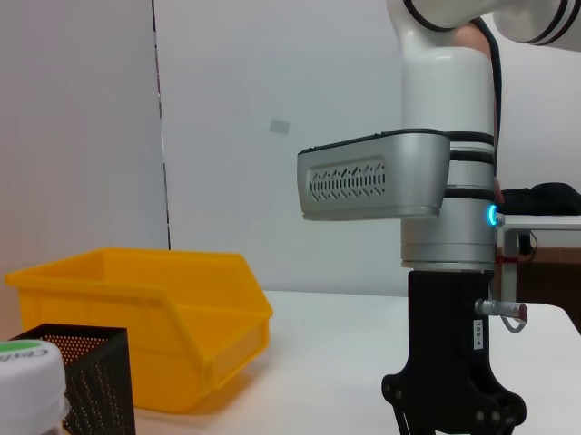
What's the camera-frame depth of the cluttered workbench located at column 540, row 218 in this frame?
Somewhere near 192.5 centimeters.

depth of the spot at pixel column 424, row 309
Its depth is about 35.7 centimeters.

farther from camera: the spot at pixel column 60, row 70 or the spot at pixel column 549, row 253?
The spot at pixel column 549, row 253, it's more distant.

